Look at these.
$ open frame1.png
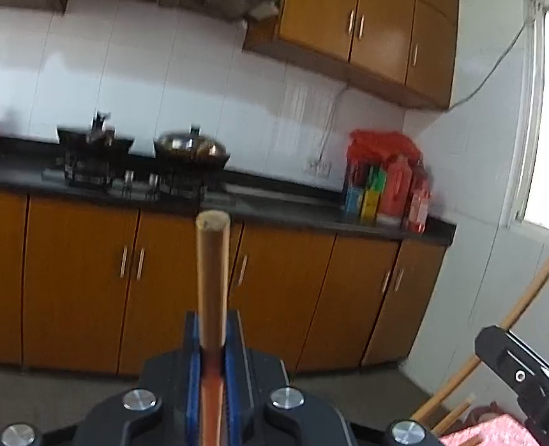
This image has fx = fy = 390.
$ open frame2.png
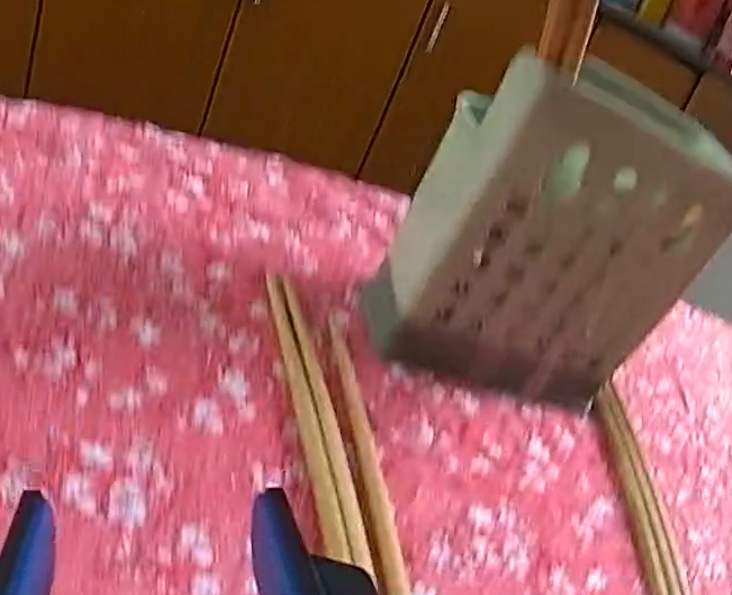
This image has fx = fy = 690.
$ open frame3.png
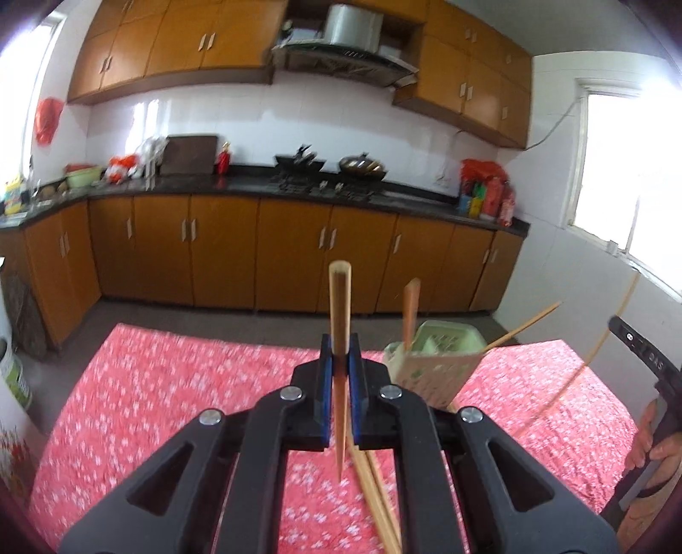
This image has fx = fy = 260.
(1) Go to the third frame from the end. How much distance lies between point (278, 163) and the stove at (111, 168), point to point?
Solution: Estimated: 0.90 meters.
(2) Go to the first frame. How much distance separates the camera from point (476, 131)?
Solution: Close to 1.84 meters.
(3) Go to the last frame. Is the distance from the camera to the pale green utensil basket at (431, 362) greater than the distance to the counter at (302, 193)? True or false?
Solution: false
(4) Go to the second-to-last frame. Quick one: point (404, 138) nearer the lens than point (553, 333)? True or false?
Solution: false
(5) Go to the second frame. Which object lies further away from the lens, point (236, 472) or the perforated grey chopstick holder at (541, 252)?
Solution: It would be the perforated grey chopstick holder at (541, 252).
